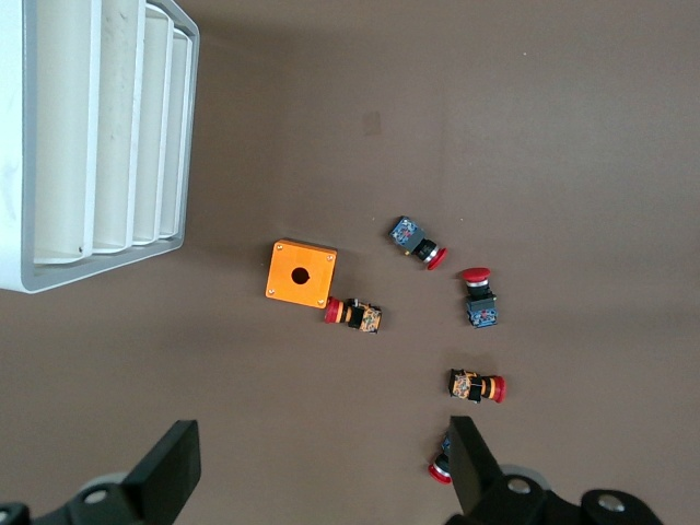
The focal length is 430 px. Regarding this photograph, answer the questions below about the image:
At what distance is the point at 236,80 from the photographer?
546 mm

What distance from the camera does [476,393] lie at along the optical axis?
1.947 ft

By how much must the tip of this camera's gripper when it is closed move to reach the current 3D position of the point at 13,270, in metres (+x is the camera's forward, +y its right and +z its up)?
(0.147, -0.241, 0.060)

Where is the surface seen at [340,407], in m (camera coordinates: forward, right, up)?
(0.624, -0.019, -0.206)

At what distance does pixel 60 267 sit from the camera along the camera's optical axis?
361 millimetres

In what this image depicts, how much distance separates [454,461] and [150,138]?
0.46 m

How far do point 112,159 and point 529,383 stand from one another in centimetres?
60.1

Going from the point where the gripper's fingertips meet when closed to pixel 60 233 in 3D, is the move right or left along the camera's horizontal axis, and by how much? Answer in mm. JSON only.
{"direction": "left", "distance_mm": 241}

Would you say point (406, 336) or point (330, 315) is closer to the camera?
point (330, 315)

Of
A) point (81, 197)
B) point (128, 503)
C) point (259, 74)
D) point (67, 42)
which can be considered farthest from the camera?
point (259, 74)

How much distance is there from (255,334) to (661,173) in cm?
59.8

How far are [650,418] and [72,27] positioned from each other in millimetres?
835

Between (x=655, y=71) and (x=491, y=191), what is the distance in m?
0.26

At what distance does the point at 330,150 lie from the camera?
56.1 cm

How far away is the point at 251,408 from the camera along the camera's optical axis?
0.62 m

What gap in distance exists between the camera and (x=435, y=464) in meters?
0.63

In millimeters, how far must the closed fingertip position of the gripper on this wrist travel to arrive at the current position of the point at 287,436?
513

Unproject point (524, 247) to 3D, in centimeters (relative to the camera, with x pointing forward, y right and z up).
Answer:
(58.3, 23.6, 2.7)

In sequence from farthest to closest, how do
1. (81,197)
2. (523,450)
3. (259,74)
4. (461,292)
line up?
(523,450) → (461,292) → (259,74) → (81,197)

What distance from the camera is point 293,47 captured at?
1.768ft

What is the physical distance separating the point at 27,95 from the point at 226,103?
28.0 cm

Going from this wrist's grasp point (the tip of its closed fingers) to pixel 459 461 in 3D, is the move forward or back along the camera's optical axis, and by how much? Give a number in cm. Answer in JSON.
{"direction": "back", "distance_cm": 3.1}

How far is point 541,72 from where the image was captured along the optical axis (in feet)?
1.78

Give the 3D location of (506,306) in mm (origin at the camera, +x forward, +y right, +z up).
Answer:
(598, 217, -56)

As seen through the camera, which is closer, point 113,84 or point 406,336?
point 113,84

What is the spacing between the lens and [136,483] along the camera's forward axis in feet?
0.37

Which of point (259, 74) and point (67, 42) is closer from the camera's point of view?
point (67, 42)
